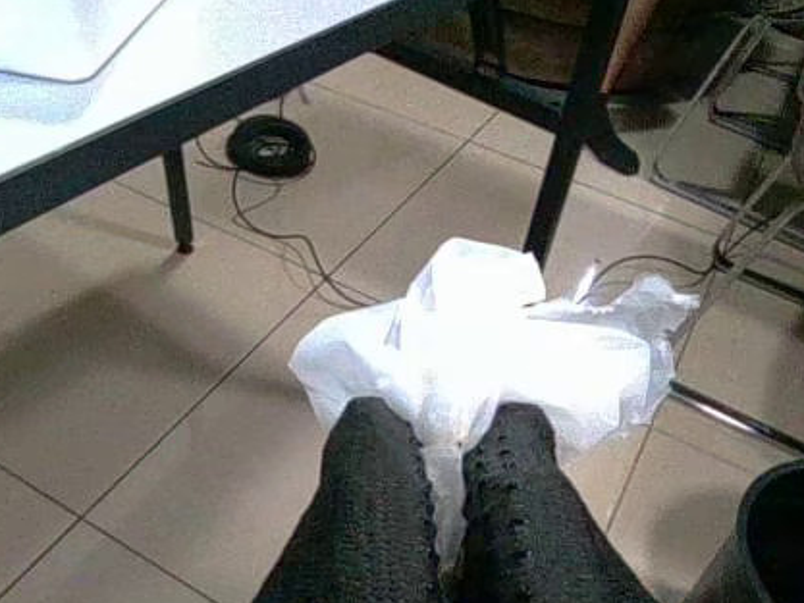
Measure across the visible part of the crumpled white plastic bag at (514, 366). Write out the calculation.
Actual size ≈ 3.1 cm
Endpoints: (433, 256), (578, 453)
Apparent size = √((578 - 433)² + (453 - 256)²) = 245 px
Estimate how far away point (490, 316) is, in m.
0.094
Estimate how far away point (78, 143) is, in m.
0.215
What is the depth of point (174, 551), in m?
0.877
